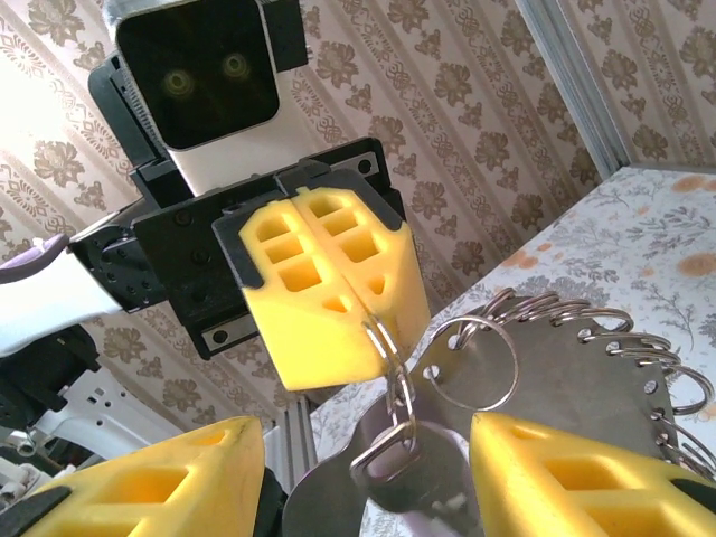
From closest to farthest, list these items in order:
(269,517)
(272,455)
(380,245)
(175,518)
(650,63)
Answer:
(175,518) < (380,245) < (269,517) < (650,63) < (272,455)

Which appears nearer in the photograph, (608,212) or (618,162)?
(608,212)

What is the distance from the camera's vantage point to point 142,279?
0.848 ft

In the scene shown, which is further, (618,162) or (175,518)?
(618,162)

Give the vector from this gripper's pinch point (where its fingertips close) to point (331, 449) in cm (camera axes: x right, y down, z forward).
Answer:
(-4.6, 23.9, 56.8)

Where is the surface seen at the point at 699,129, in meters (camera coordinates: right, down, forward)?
(0.494, -0.203, 0.630)

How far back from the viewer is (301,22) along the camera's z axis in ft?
0.48

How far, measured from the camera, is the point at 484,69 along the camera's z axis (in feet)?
2.40

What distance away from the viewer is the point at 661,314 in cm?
48.4

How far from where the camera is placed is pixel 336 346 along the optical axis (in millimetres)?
109

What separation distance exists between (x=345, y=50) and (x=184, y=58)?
0.62 metres

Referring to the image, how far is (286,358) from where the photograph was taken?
117mm

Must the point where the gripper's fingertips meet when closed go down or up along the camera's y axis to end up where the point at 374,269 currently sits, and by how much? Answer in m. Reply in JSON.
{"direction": "up", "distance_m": 0.035}

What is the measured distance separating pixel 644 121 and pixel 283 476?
815 mm

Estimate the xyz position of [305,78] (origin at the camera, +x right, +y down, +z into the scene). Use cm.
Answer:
(-8.7, -29.6, 68.2)

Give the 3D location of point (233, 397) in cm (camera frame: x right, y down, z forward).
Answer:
(-23.6, 23.9, 80.5)

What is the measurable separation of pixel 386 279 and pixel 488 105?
73.0 centimetres

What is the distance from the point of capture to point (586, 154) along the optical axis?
0.81 meters

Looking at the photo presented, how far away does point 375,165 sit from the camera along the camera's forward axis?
0.18 meters

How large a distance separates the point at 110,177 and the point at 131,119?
52.5 centimetres

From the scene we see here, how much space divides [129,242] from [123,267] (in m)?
0.02

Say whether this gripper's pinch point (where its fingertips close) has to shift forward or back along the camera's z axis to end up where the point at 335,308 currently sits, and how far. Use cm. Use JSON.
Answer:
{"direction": "forward", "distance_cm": 1.8}

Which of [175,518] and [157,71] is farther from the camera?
[157,71]

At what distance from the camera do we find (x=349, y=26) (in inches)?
26.50

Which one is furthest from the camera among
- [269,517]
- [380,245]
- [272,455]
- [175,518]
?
[272,455]

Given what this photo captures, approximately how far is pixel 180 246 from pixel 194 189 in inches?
0.87

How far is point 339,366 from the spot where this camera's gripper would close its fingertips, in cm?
2.2
